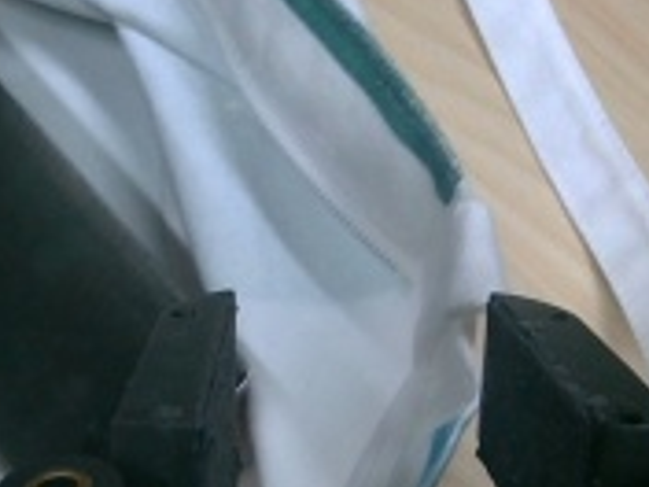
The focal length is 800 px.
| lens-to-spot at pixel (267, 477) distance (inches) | 6.5 |
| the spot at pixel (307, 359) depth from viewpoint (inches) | 6.9 |
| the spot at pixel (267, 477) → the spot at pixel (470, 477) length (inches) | 2.7 |
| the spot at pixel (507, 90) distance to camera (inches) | 10.3 |
